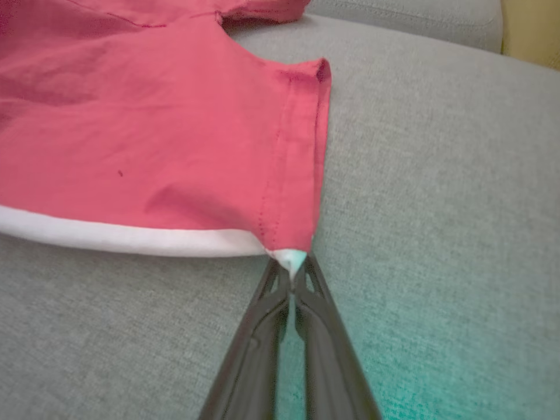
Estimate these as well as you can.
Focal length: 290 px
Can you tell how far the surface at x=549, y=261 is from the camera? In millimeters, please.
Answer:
113 millimeters
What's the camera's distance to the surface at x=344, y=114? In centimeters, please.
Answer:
16.7 centimeters
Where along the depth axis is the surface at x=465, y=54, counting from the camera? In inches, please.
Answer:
9.0 inches
